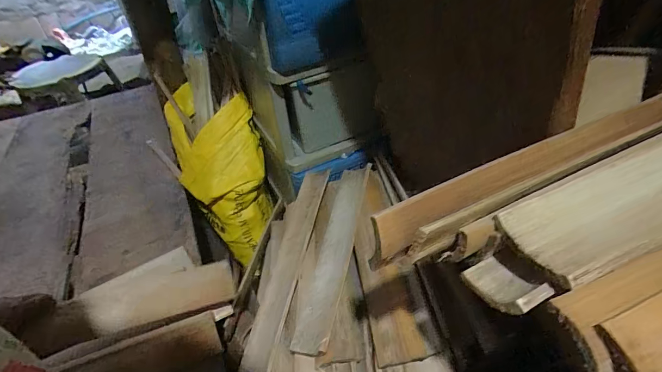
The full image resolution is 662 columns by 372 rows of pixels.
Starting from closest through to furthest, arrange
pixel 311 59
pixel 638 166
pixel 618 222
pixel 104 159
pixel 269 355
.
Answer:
pixel 618 222
pixel 638 166
pixel 269 355
pixel 311 59
pixel 104 159

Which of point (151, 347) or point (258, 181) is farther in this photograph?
point (258, 181)

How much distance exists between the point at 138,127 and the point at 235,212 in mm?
580

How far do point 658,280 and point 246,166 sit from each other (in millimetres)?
787

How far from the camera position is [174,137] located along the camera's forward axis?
1.011 m

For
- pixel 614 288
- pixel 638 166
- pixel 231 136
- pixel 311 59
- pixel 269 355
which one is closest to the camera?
pixel 614 288

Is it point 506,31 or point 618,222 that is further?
point 506,31

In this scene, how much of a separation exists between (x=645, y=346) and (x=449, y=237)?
127mm

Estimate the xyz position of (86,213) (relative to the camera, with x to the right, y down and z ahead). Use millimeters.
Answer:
(-641, 72, 931)

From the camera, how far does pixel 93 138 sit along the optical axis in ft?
4.046

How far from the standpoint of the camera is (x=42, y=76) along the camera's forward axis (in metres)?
1.686

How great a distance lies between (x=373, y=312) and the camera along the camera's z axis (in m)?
0.562

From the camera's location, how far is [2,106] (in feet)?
5.538

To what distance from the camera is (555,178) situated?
0.306 metres

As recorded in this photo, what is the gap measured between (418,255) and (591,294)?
112mm

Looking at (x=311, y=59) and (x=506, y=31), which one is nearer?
(x=506, y=31)

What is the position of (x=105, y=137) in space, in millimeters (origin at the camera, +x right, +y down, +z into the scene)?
(-780, -167, 1231)

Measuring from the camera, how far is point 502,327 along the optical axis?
1.860ft

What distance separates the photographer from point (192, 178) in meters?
0.946

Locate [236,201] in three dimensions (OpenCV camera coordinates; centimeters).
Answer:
(-23.9, 3.9, 89.4)

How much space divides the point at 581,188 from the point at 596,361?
0.142 metres

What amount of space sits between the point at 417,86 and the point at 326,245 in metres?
0.372

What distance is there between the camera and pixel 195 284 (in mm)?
603
